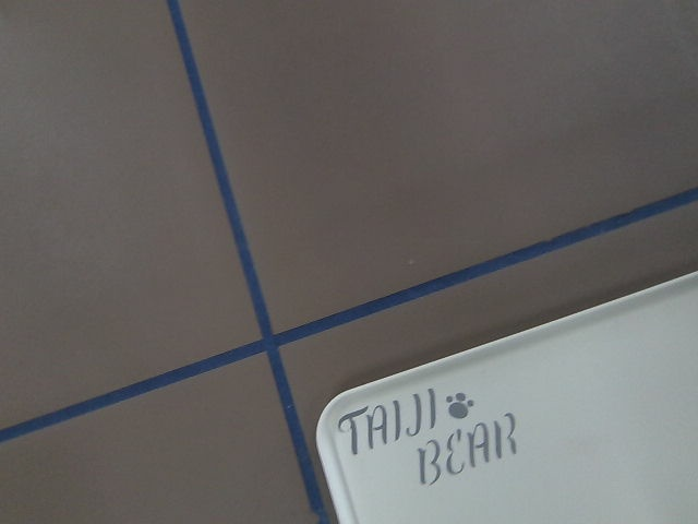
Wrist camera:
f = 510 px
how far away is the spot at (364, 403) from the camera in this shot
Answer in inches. About 15.6 inches.
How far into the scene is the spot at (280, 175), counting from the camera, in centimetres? About 43.0 centimetres.
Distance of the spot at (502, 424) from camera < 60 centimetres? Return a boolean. True
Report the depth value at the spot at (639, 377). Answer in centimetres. About 38.4 centimetres.
